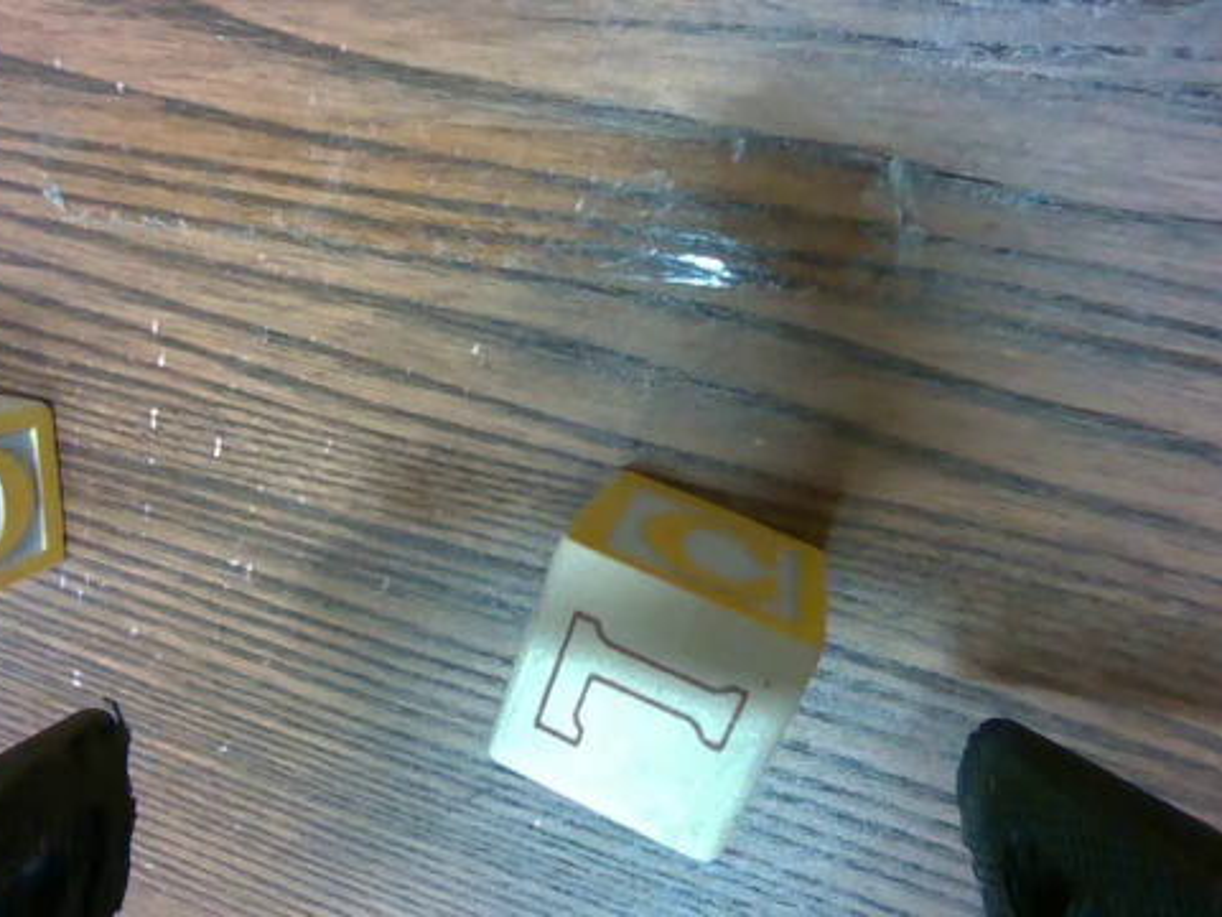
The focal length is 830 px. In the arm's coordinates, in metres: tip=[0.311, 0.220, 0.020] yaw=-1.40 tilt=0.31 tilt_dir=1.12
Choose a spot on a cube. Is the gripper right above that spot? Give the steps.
Cube: pixel (678, 632)
Spot straight below the gripper: (564, 757)
Error right in the image ≈ 0.012 m
Error up in the image ≈ 0.018 m
Image right, in the arm's axes = (cos(yaw), sin(yaw)) = (cos(-1.40), sin(-1.40)) = (0.170, -0.985)
Image up, in the arm's axes = (-sin(yaw), cos(yaw)) = (0.985, 0.170)
Move = error right × image right + error up × image up = 0.012 × (0.170, -0.985) + 0.018 × (0.985, 0.170) = (0.020, -0.009) m
New position = tip + move = (0.311, 0.220) + (0.020, -0.009) = (0.331, 0.211) m
Distance to move = √(0.020² + (-0.009)²) = 0.022 m
Lined up (within 0.02 m)? 0.022 ≥ 0.02, so no
